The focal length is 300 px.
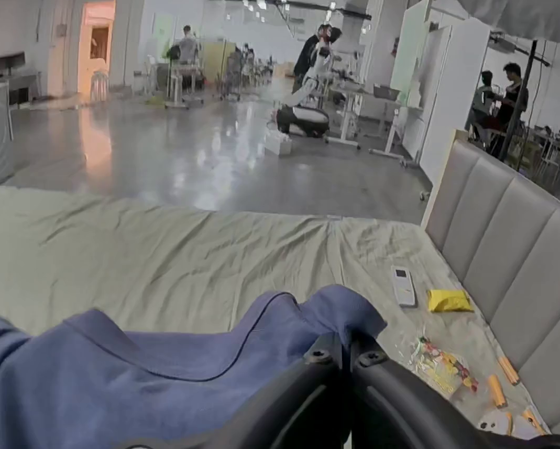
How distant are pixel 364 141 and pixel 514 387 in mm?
3924

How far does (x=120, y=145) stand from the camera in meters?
3.135

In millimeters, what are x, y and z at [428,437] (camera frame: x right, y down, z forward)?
(30, 49, 50)

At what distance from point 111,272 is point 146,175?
199.0 centimetres

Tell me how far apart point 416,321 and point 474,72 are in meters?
2.304

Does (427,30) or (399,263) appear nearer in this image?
(399,263)

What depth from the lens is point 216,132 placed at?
3717 millimetres

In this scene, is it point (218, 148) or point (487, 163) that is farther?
point (218, 148)

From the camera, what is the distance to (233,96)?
20.061ft

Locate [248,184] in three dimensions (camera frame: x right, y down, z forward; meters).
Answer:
(-0.268, -0.325, 2.442)

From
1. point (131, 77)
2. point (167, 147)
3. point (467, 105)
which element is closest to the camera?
point (467, 105)

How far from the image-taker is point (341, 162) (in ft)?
10.316

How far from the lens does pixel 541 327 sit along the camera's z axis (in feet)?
1.335

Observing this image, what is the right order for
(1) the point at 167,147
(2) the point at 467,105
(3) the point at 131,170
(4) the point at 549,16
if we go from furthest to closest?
1. (1) the point at 167,147
2. (3) the point at 131,170
3. (2) the point at 467,105
4. (4) the point at 549,16

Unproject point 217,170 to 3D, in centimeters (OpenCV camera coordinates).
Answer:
(-57.2, -47.7, 264.6)

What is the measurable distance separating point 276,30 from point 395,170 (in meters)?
5.124

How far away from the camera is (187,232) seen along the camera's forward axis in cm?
88.2

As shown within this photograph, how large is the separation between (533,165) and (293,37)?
570.3cm

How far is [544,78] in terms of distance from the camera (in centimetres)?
483.8

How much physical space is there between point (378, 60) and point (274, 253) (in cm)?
521.4

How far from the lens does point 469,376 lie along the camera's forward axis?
0.415 m

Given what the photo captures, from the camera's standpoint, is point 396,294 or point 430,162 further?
point 430,162

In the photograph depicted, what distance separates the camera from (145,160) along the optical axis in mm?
2763
